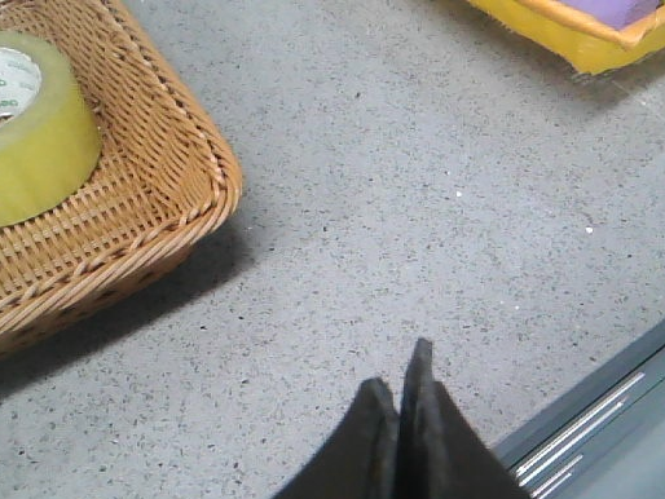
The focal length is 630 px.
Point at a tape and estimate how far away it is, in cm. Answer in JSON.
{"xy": [34, 122], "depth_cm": 32.7}
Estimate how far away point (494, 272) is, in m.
0.356
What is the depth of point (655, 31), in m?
0.372
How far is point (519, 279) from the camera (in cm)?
35.4
